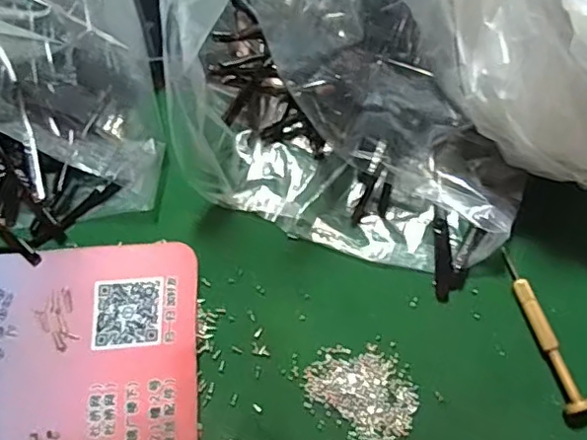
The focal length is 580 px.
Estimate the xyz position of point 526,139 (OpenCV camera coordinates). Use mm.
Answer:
(119, -41, 295)

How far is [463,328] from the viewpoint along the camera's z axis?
12.71 inches

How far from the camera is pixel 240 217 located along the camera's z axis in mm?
349

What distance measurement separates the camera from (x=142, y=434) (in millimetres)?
309

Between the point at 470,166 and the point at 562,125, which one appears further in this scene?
the point at 470,166

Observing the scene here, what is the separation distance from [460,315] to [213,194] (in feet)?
0.519

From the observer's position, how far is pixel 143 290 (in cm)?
33.3

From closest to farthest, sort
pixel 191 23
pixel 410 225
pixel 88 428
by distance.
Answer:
1. pixel 191 23
2. pixel 88 428
3. pixel 410 225

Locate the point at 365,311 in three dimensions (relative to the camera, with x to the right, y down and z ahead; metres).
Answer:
(0.041, 0.052, 0.329)

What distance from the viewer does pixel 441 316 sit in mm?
326

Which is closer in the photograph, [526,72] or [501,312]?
[526,72]

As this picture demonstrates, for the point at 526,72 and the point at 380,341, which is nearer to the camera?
the point at 526,72

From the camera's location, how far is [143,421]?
1.020 ft

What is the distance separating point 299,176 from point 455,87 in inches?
4.15

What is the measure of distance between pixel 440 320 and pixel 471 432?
0.199ft

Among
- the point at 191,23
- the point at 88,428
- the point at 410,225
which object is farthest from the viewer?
the point at 410,225

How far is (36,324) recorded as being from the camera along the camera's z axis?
1.081 feet

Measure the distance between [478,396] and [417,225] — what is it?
0.100 metres

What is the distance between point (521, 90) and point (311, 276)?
150 millimetres

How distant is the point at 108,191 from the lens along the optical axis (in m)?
0.351

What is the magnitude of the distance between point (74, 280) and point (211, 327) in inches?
3.28

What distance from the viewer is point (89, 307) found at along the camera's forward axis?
1.087ft

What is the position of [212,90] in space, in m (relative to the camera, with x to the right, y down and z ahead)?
(-0.049, -0.079, 0.358)
